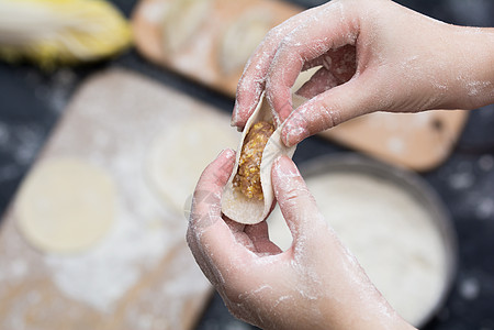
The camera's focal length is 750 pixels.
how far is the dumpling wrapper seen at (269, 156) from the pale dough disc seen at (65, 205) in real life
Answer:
10.8 inches
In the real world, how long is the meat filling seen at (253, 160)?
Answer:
1.8 inches
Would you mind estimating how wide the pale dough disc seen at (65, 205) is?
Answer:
3.3 inches
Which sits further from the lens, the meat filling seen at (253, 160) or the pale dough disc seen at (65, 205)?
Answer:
the pale dough disc
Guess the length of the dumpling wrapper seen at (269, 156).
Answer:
3.1 inches
